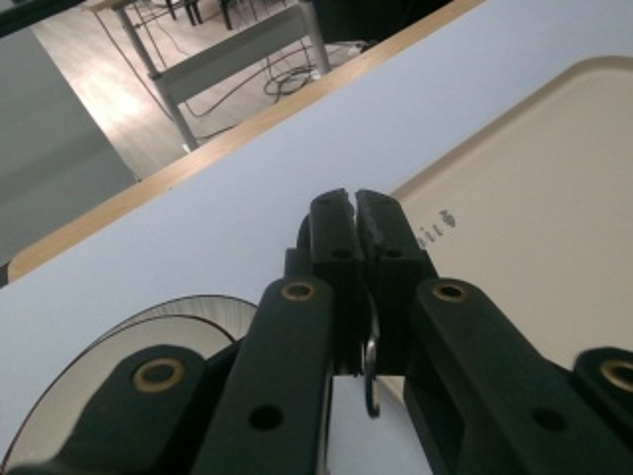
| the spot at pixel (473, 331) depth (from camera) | 0.067 m |
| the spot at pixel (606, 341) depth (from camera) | 0.225 m |
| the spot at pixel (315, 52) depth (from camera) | 2.070 m |
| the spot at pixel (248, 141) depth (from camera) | 0.511 m |
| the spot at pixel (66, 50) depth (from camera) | 4.413 m |
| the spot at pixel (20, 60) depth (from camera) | 1.419 m |
